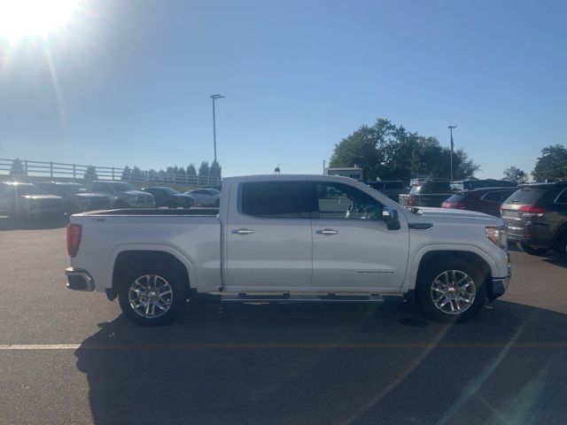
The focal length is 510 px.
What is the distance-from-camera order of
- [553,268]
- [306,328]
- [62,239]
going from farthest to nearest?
[62,239] > [553,268] > [306,328]

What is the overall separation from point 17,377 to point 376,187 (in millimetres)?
27565

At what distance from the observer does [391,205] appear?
654 cm

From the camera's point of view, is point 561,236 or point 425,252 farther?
point 561,236

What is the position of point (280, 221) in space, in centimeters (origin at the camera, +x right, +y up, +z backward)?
(-4, -12, -647)

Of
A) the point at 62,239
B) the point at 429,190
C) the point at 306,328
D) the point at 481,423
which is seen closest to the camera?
the point at 481,423

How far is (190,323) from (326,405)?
291 centimetres

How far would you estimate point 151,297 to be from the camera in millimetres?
6543

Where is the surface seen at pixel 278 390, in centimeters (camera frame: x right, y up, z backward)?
(-4, -161, -465)

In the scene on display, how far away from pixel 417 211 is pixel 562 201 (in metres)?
5.53

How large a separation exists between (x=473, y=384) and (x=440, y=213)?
2.59 m

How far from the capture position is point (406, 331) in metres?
6.32

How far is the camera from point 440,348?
224 inches

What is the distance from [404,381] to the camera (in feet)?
15.8

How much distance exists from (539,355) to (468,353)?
0.72 metres

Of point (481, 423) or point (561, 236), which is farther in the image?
point (561, 236)

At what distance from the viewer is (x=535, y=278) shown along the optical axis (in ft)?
31.1

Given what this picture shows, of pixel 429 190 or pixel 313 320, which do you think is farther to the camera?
pixel 429 190

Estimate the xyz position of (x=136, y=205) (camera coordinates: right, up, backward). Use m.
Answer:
(-7.63, 0.35, -26.62)

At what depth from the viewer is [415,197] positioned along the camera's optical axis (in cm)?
1981

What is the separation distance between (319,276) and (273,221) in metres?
0.91

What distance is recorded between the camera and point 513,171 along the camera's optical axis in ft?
155

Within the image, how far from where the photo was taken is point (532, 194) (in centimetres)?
1117
